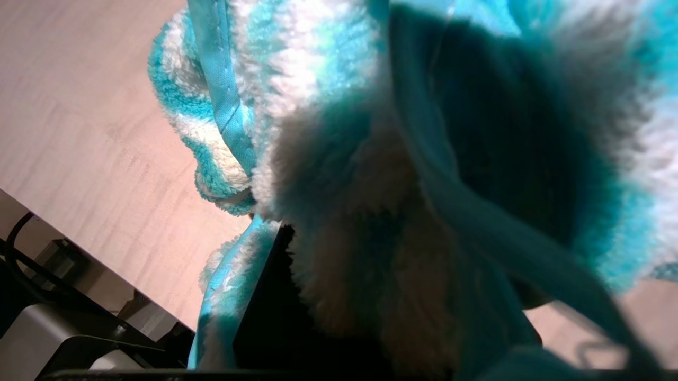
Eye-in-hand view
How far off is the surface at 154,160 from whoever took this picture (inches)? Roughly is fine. 9 in
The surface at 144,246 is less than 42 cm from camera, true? Yes
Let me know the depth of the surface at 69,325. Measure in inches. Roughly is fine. 13 in
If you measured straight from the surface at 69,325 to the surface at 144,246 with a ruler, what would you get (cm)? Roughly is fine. 19 cm
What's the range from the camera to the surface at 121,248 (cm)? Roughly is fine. 22 cm
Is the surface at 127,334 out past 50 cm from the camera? No
